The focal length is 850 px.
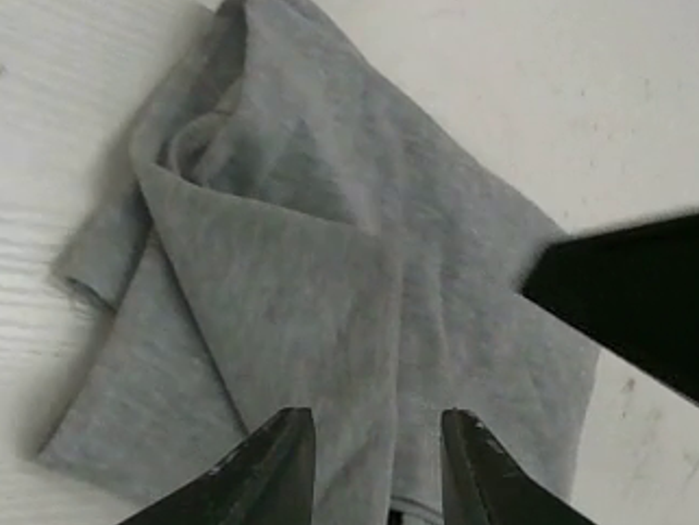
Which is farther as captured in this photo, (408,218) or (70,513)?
(408,218)

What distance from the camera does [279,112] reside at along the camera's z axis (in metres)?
0.275

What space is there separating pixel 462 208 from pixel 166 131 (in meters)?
0.114

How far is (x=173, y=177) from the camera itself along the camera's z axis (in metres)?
0.260

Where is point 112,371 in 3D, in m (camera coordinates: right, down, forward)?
(-0.068, 0.032, 0.246)

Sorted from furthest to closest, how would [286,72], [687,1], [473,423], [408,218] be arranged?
[687,1] > [408,218] > [286,72] > [473,423]

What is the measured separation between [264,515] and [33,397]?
146mm

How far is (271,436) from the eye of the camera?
0.414ft

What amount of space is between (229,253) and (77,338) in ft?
0.168

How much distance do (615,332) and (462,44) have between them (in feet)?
0.830

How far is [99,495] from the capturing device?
24.0 cm

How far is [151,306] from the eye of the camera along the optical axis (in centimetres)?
25.6

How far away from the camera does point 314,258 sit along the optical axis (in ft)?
0.903

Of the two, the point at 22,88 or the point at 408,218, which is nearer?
the point at 22,88

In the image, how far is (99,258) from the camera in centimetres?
25.3

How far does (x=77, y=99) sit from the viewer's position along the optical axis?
262mm

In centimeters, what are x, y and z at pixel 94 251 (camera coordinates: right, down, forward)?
(-7.4, -0.3, 25.3)

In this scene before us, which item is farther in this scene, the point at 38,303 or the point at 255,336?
the point at 255,336

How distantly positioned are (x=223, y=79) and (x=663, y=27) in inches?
14.19

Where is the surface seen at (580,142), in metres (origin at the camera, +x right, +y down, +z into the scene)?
(0.122, -0.063, 0.448)

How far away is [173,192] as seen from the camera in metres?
0.259

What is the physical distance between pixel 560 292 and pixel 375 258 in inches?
4.52

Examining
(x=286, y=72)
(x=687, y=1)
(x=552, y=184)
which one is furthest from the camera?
(x=687, y=1)
